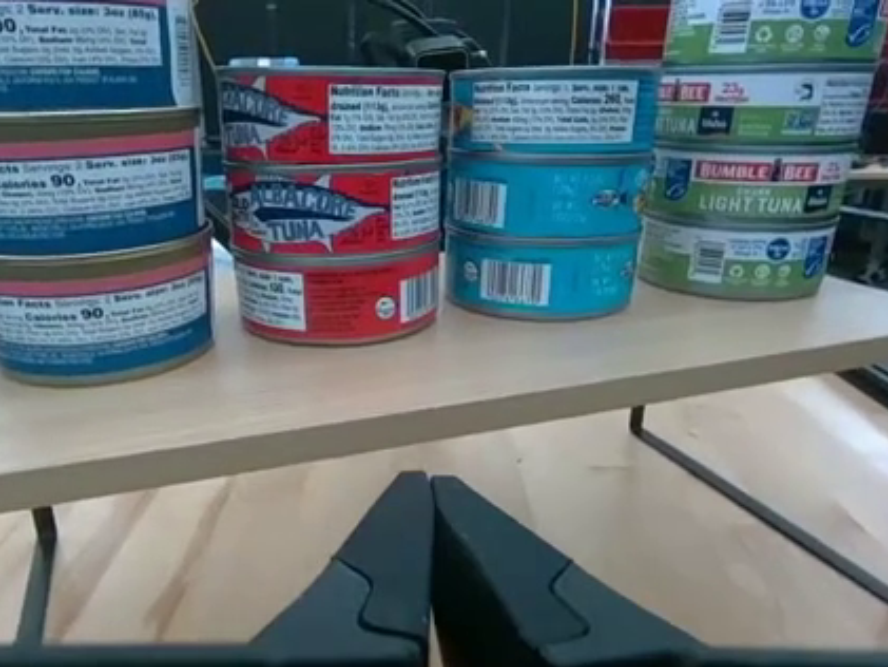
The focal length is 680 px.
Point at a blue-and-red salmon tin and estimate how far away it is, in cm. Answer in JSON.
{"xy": [74, 182], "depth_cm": 20.0}
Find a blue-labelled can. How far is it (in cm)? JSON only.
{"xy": [543, 108], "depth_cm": 24.8}
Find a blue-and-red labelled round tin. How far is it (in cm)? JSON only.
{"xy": [45, 53], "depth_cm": 18.6}
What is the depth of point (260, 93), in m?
0.225
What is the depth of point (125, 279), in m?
0.215
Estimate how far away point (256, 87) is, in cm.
22.5
